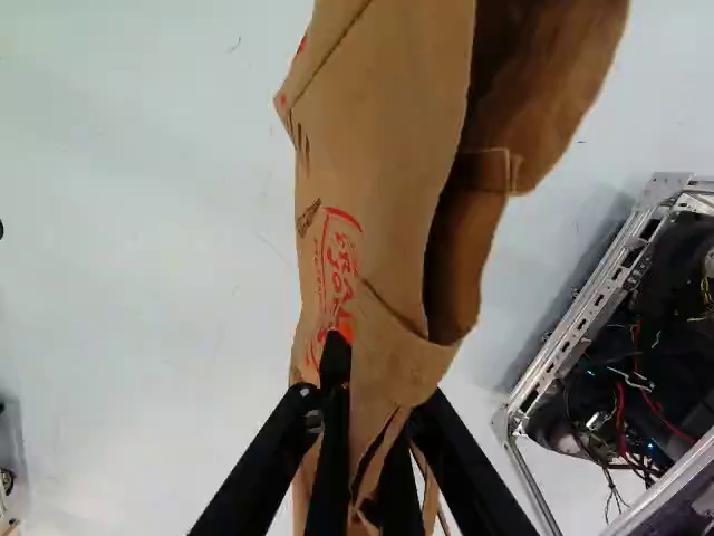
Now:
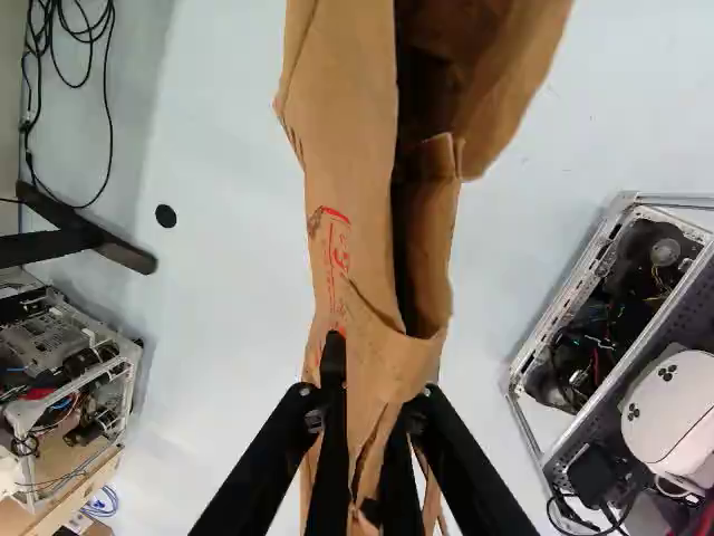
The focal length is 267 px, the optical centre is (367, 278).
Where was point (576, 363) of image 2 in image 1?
[596, 404]
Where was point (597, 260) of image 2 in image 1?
[625, 268]
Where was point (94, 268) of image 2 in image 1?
out of view
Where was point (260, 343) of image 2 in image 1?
[166, 396]
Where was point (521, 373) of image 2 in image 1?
[522, 412]
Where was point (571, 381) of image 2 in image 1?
[588, 425]
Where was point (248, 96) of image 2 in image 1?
[87, 16]
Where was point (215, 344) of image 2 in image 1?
[101, 402]
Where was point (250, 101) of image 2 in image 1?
[91, 23]
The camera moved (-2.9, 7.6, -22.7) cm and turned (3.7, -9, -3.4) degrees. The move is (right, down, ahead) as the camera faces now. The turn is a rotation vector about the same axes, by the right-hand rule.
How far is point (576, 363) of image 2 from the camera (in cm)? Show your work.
In image 1: (596, 404)
Lens distortion: small
With the camera's turn undone = (596, 404) rotated by (-3.7, 9, 3.4) degrees = (682, 468)
Shift in x = 682 - 576 = 106 px
Pixels from centre = 682 - 367 = 315 px
Depth = (focal length · move right - pixels from centre · move ahead) / shift = (267 · (-2.9) - 315 · (-22.7)) / 106 = (-774.3 - (-7150.5)) / 106 = 6376.2 / 106 = 60.2 cm
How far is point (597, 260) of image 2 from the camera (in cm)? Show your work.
In image 1: (625, 268)
Lens distortion: small
With the camera's turn undone = (625, 268) rotated by (-3.7, 9, 3.4) degrees = (722, 305)
Shift in x = 722 - 597 = 125 px
Pixels from centre = 722 - 367 = 355 px
Depth = (focal length · move right - pixels from centre · move ahead) / shift = (267 · (-2.9) - 355 · (-22.7)) / 125 = (-774.3 - (-8058.5)) / 125 = 7284.2 / 125 = 58.3 cm
